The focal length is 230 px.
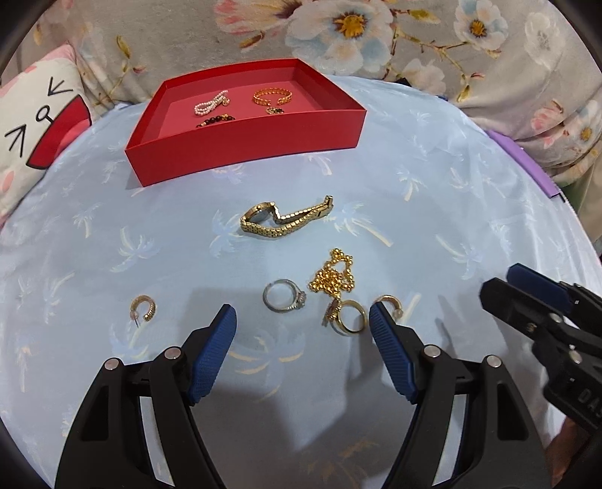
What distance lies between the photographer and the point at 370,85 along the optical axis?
1.192 feet

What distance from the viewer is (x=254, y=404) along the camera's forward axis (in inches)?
3.65

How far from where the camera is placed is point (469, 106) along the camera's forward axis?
38.8 cm

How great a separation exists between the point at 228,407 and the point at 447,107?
0.57m

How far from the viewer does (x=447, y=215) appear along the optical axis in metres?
0.19

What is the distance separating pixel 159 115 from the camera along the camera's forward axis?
0.25m

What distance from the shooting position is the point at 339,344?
11.6cm

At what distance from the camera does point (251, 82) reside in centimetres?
33.3

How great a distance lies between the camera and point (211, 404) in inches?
3.54

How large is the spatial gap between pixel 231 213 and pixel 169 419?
14.9 cm

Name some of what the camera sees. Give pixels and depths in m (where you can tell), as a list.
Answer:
- pearl bracelet (211, 104)
- red tray (240, 150): 0.202 m
- gold bead chain (334, 276)
- gold watch (280, 222): 0.161 m
- gold chain bracelet (271, 97)
- silver ring (284, 301)

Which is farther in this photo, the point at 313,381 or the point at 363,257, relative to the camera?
the point at 363,257

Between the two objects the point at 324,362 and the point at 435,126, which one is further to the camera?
the point at 435,126

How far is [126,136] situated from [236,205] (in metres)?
0.28

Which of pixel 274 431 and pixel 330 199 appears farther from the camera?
pixel 330 199

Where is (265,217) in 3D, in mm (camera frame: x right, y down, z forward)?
(-26, -20, 167)

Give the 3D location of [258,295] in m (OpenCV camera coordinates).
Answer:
(-0.025, 0.030, 0.131)

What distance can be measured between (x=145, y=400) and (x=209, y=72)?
0.43 metres
